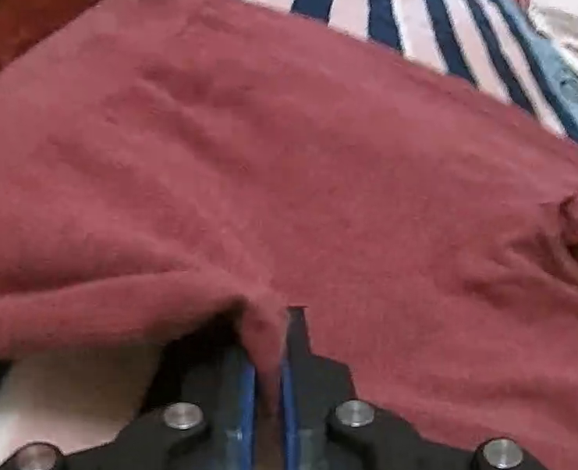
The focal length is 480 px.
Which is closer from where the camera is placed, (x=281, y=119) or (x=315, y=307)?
(x=315, y=307)

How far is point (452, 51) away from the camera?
403 millimetres

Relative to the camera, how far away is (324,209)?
18.9 cm

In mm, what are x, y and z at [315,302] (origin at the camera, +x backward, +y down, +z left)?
(-161, 23, -9)

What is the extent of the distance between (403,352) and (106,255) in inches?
4.06

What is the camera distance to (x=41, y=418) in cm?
10.9

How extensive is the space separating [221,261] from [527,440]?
12.8 centimetres

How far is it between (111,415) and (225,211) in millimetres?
83

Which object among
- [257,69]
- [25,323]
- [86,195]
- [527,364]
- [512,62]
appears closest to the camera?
[25,323]

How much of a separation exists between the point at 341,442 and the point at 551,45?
0.688 m

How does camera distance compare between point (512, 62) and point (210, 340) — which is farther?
point (512, 62)

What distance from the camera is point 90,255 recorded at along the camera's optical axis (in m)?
0.125

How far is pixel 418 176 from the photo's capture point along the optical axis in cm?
21.3

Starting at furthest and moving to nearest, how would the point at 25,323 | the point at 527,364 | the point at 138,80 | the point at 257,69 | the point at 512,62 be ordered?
the point at 512,62, the point at 257,69, the point at 138,80, the point at 527,364, the point at 25,323

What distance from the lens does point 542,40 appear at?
571 millimetres

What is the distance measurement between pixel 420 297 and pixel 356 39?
20.8 centimetres

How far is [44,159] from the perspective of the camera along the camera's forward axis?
0.494ft

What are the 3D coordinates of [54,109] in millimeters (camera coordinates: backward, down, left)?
(-170, -49, 93)

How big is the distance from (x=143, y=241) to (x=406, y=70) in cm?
23.7

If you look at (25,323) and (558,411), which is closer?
(25,323)

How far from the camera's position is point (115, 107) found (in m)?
0.183

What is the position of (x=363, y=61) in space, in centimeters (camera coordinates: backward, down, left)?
(-29.1, -11.0, -4.8)

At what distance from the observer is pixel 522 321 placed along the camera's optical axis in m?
0.188
